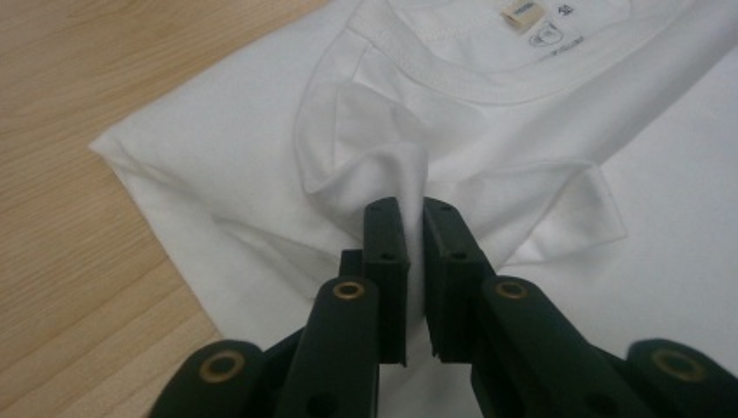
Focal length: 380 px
Give me the depth of the spot at (86, 317). Give it in centimetres. Round it.
~11 cm.
Farther one, the spot at (274, 60) or the spot at (509, 262)?
The spot at (274, 60).
Which of these is closer to the viewer: the spot at (274, 286) or the spot at (174, 93)?
The spot at (274, 286).
please estimate depth for the spot at (345, 241)
Give it in centimetres. Round it.
~10 cm.
So how far away from us is the spot at (211, 234) in this picture? Give it in centimetres. Round it.
~10 cm.
